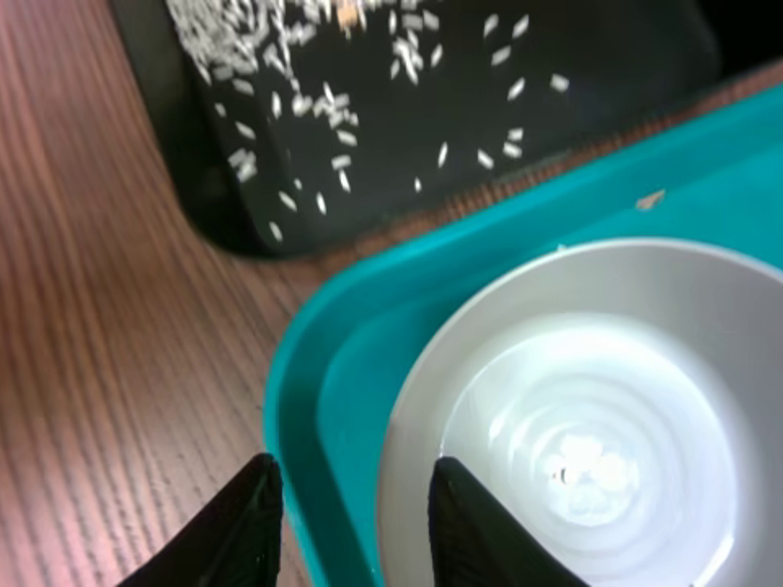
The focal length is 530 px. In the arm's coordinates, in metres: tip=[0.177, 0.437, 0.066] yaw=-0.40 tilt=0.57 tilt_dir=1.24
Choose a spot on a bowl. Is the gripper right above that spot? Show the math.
Bowl: at (641, 385)
Going straight down, the gripper lands at: (363, 434)
Error right in the picture ≈ 0.082 m
Error up in the picture ≈ 0.016 m
Picture right, in the arm's axes = (cos(yaw), sin(yaw)) = (cos(-0.40), sin(-0.40)) = (0.921, -0.389)
Picture up, in the arm's axes = (-sin(yaw), cos(yaw)) = (0.389, 0.921)
Move = error right × picture right + error up × picture up = 0.082 × (0.921, -0.389) + 0.016 × (0.389, 0.921) = (0.082, -0.017) m
New position = tip + move = (0.177, 0.437) + (0.082, -0.017) = (0.259, 0.420) m
Distance to move = √(0.082² + (-0.017)²) = 0.084 m
Lined up (within 0.02 m)? 0.084 ≥ 0.02, so no
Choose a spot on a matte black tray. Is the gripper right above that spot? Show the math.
Matte black tray: at (641, 51)
Going straight down, the gripper lands at: (363, 434)
Error right in the picture ≈ 0.093 m
Error up in the picture ≈ 0.126 m
Picture right, in the arm's axes = (cos(yaw), sin(yaw)) = (cos(-0.40), sin(-0.40)) = (0.921, -0.389)
Picture up, in the arm's axes = (-sin(yaw), cos(yaw)) = (0.389, 0.921)
Move = error right × picture right + error up × picture up = 0.093 × (0.921, -0.389) + 0.126 × (0.389, 0.921) = (0.135, 0.080) m
New position = tip + move = (0.177, 0.437) + (0.135, 0.080) = (0.312, 0.517) m
Distance to move = √(0.135² + 0.080²) = 0.157 m
Lined up (within 0.02 m)? 0.157 ≥ 0.02, so no
